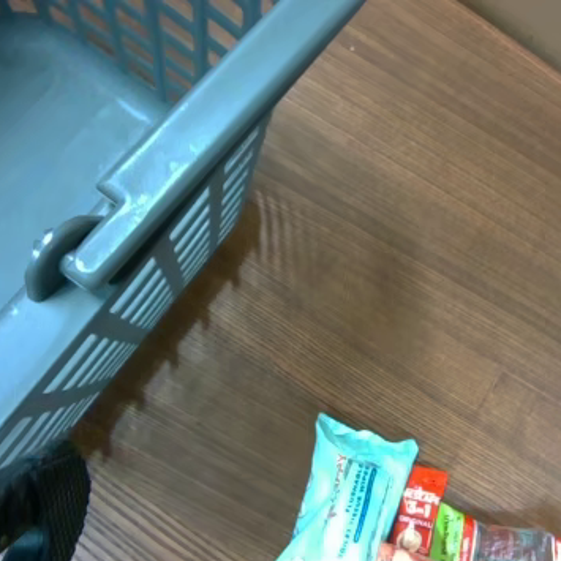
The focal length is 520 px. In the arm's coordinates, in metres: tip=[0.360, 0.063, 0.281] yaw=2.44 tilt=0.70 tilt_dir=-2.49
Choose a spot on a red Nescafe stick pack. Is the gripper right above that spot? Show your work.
Red Nescafe stick pack: pixel (425, 487)
Going straight down, the gripper lands at: (270, 420)
Gap right in the image ≈ 0.117 m
Gap up in the image ≈ -0.048 m
Image right, in the arm's axes = (cos(yaw), sin(yaw)) = (cos(2.44), sin(2.44)) = (-0.764, 0.645)
Image up, in the arm's axes = (-sin(yaw), cos(yaw)) = (-0.645, -0.764)
Move = gap right × image right + gap up × image up = 0.117 × (-0.764, 0.645) + (-0.048) × (-0.645, -0.764) = (-0.058, 0.112) m
New position = tip + move = (0.360, 0.063) + (-0.058, 0.112) = (0.302, 0.175) m
Length of the move = √((-0.058)² + 0.112²) = 0.126 m
Lined up (within 0.02 m)? 0.126 ≥ 0.02, so no
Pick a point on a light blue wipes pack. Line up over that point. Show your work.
Light blue wipes pack: pixel (362, 465)
Going straight down, the gripper lands at: (270, 420)
Gap right in the image ≈ 0.067 m
Gap up in the image ≈ -0.031 m
Image right, in the arm's axes = (cos(yaw), sin(yaw)) = (cos(2.44), sin(2.44)) = (-0.764, 0.645)
Image up, in the arm's axes = (-sin(yaw), cos(yaw)) = (-0.645, -0.764)
Move = gap right × image right + gap up × image up = 0.067 × (-0.764, 0.645) + (-0.031) × (-0.645, -0.764) = (-0.031, 0.067) m
New position = tip + move = (0.360, 0.063) + (-0.031, 0.067) = (0.329, 0.130) m
Length of the move = √((-0.031)² + 0.067²) = 0.074 m
Lined up before the move (within 0.02 m)? 0.074 ≥ 0.02, so no
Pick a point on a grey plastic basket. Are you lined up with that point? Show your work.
Grey plastic basket: pixel (11, 119)
Going straight down, the gripper lands at: (270, 420)
Gap right in the image ≈ -0.194 m
Gap up in the image ≈ 0.209 m
Image right, in the arm's axes = (cos(yaw), sin(yaw)) = (cos(2.44), sin(2.44)) = (-0.764, 0.645)
Image up, in the arm's axes = (-sin(yaw), cos(yaw)) = (-0.645, -0.764)
Move = gap right × image right + gap up × image up = -0.194 × (-0.764, 0.645) + 0.209 × (-0.645, -0.764) = (0.013, -0.285) m
New position = tip + move = (0.360, 0.063) + (0.013, -0.285) = (0.373, -0.222) m
Length of the move = √(0.013² + (-0.285)²) = 0.285 m
Lined up (within 0.02 m)? 0.285 ≥ 0.02, so no
